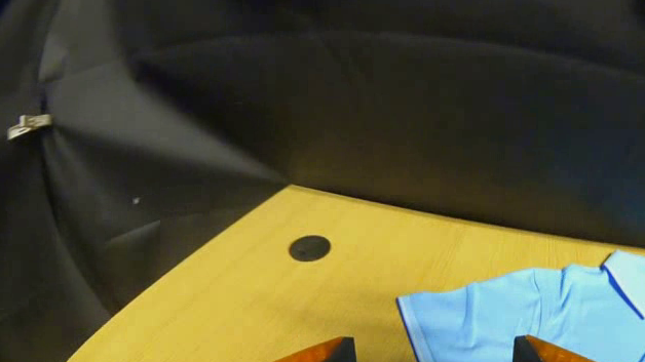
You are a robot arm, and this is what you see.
Q1. Report the depth value at the spot at (349, 211). [centimeters] Answer in JSON.
A1. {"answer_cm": 44.2}

Q2. The light blue polo shirt @ (595, 319) — depth, in centimeters? Answer in JSON.
A2. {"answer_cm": 21.4}

Q3. Going by depth from the camera, is the spot at (517, 134) the nearer one relative to the spot at (488, 241)? Answer in JSON.
A3. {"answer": true}

Q4. How far is the wooden table @ (235, 310) from the spot at (517, 134), in centimeters? Answer in JSON.
A4. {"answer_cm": 33.5}

